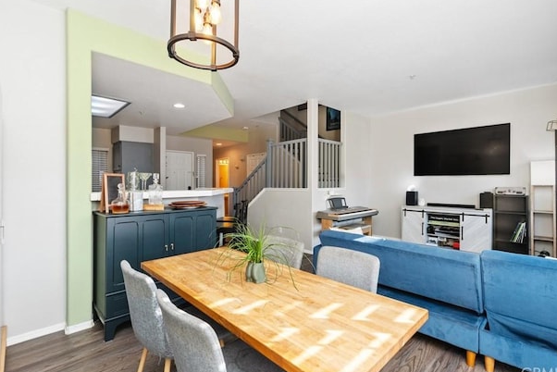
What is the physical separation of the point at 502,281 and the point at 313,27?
254 cm

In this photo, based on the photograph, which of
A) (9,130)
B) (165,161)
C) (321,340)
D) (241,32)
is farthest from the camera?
(165,161)

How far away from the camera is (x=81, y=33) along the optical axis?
2.46m

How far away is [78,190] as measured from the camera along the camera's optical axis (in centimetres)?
243

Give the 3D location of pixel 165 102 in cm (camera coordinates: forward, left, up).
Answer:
(426, 172, 127)

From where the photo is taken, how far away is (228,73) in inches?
150

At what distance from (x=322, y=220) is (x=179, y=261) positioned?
316cm

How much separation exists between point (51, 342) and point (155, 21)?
9.42 feet

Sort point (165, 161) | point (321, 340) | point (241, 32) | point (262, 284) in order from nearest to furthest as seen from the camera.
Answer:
point (321, 340), point (262, 284), point (241, 32), point (165, 161)

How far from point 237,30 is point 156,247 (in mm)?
1996

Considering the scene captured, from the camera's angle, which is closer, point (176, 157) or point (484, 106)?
point (484, 106)

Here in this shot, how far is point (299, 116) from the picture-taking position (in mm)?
6804

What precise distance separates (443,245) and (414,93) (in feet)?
8.91

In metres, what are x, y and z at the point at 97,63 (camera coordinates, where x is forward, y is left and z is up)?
(2.80, 1.80, 1.23)

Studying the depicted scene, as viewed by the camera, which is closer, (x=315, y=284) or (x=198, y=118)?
(x=315, y=284)

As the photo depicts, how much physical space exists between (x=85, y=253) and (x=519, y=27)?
4.55 metres

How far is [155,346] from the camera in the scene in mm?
1415

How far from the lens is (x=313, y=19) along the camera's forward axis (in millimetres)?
2568

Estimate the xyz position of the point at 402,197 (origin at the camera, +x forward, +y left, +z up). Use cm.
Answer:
(583, -259, -24)

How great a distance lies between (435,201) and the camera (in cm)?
542

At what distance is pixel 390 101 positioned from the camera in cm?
513

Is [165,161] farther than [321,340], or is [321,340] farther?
[165,161]

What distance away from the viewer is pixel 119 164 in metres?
6.31
